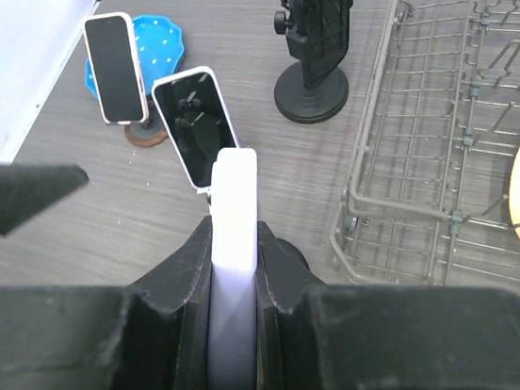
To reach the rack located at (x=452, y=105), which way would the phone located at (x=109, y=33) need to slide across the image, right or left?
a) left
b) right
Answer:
b
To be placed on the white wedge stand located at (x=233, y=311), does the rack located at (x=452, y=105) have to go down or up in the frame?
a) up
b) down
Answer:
b
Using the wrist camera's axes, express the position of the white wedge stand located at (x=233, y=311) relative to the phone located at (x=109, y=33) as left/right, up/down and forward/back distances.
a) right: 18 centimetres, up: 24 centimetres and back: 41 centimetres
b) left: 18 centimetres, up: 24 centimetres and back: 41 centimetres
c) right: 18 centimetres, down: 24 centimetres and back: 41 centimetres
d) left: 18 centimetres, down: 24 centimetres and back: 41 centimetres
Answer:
c
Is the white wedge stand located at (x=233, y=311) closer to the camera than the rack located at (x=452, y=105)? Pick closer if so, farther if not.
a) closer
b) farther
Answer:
a
